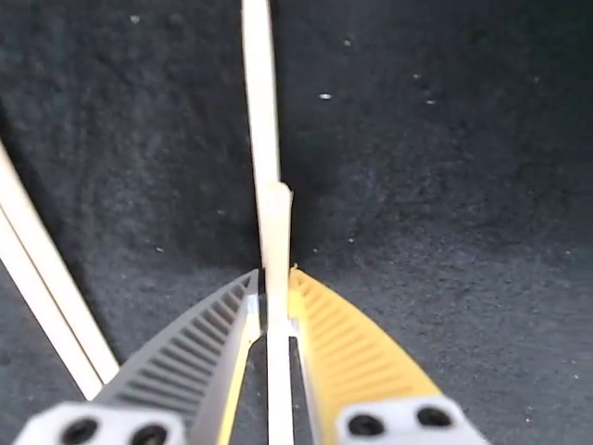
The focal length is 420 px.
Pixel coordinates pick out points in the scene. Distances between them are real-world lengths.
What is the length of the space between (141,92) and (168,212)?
1.28 inches

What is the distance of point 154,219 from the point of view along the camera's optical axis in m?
0.117

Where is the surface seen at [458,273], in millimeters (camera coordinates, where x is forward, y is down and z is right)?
(135, 18, 55)

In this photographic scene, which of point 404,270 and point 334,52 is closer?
point 334,52

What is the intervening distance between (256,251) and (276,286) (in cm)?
1.2

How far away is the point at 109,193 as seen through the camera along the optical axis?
113 millimetres

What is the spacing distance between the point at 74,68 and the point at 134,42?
1.5cm

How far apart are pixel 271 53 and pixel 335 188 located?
0.129ft

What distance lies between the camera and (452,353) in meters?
0.151

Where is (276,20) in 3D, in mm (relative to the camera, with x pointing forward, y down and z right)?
(97, -45, -2)

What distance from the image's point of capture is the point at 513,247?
132mm

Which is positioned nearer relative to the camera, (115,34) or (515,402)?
(115,34)

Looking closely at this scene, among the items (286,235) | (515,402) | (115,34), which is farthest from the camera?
(515,402)

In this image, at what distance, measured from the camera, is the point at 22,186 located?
0.110 metres

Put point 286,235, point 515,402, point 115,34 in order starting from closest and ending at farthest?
point 115,34 → point 286,235 → point 515,402

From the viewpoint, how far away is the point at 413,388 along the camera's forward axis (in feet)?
0.271

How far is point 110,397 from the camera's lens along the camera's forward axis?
79 mm

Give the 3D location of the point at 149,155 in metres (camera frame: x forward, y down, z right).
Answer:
(0.109, -0.016, -0.035)

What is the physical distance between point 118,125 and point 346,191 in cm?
6.2

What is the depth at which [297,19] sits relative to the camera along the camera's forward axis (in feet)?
0.320

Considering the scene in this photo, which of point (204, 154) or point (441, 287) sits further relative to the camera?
point (441, 287)

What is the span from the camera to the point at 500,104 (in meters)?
0.111

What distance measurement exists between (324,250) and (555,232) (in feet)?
0.236
